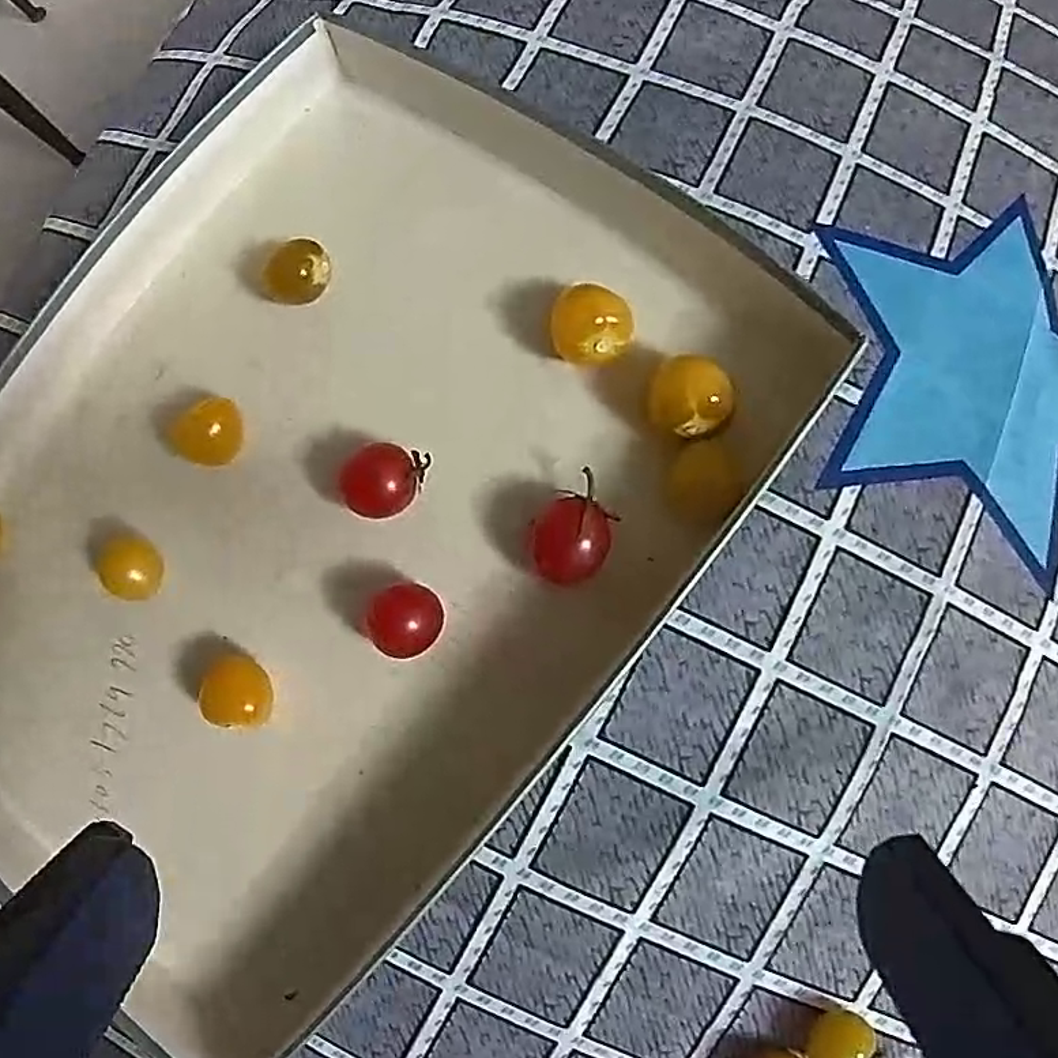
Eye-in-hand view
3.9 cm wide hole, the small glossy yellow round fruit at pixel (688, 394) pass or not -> yes
